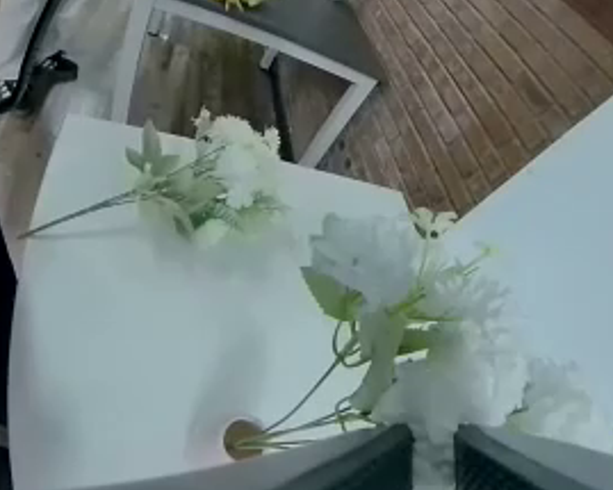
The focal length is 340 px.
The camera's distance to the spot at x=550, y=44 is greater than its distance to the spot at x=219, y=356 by 0.197 m.
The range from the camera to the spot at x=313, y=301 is 0.458 m.
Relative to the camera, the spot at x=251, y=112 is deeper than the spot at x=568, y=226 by 1.432 m.
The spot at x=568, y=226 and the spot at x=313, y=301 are 0.367 m apart.
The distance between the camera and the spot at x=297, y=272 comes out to 0.476 m.
